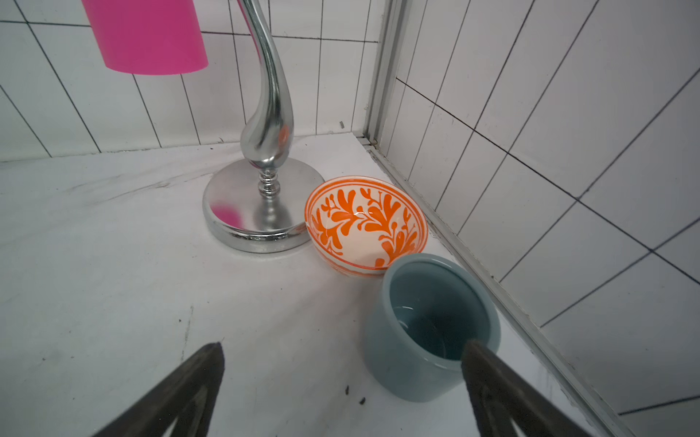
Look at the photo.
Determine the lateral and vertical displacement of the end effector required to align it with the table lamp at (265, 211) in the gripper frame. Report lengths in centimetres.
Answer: left 8.7 cm and down 3.2 cm
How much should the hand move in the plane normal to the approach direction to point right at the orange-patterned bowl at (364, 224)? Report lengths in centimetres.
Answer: right 2.6 cm and down 4.3 cm
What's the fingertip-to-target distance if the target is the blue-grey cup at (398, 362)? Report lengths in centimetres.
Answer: 8.1 cm
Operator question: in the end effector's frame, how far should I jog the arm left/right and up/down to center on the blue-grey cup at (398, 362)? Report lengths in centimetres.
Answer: right 3.7 cm and down 6.0 cm
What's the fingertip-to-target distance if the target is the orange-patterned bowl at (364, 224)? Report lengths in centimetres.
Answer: 19.2 cm
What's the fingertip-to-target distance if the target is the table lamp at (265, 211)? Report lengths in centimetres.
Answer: 21.3 cm
